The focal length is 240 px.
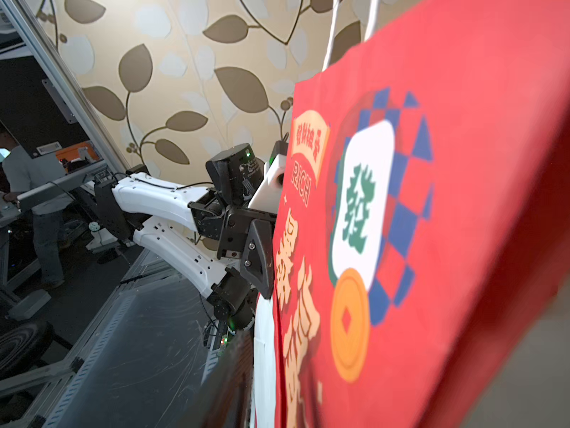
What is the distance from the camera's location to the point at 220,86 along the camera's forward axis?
674 millimetres

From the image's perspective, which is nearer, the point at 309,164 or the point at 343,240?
the point at 343,240

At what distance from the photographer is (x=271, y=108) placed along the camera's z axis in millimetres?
699

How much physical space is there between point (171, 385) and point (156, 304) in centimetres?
31.8

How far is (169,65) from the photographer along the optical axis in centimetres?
65.2

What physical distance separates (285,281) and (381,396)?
4.18 inches

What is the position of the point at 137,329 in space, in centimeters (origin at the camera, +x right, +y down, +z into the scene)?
(-43.5, 31.9, 76.4)

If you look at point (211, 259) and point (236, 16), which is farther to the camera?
point (236, 16)

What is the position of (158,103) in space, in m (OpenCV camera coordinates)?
(-0.347, -0.286, 0.697)

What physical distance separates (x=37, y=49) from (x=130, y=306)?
70.2 centimetres

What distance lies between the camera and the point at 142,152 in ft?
2.486

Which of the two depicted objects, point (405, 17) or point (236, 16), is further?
point (236, 16)

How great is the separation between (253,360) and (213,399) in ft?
0.073

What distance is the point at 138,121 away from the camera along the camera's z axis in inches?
28.28

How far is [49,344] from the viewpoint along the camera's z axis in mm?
1245

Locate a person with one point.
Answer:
(31, 174)

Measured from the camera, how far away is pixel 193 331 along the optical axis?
67.3 cm

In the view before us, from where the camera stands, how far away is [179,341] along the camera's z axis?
2.183 ft
